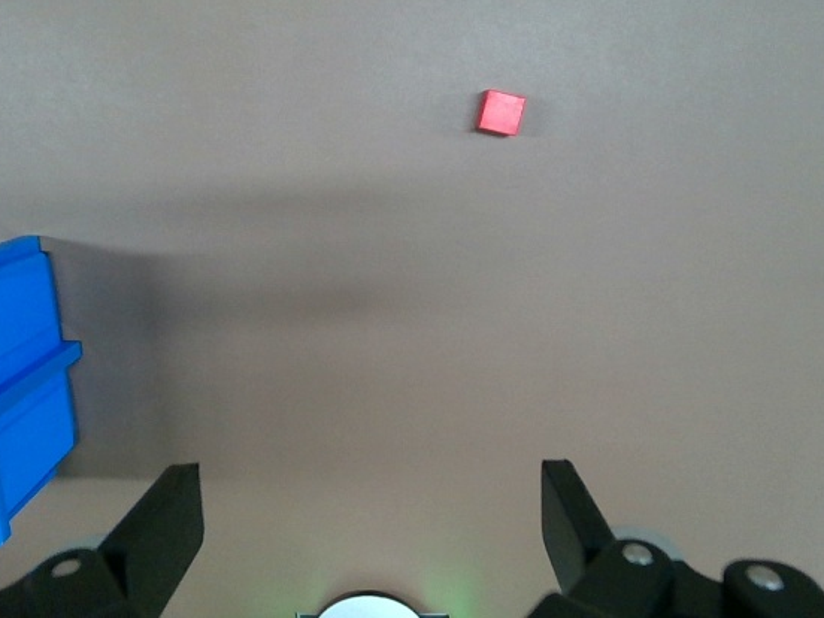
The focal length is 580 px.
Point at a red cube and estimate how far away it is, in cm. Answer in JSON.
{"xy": [502, 111], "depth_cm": 51.8}
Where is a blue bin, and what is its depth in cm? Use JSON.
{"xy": [0, 356], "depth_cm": 51.1}
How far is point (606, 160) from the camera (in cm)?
55.9
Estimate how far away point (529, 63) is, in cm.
53.8
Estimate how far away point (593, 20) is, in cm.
52.7
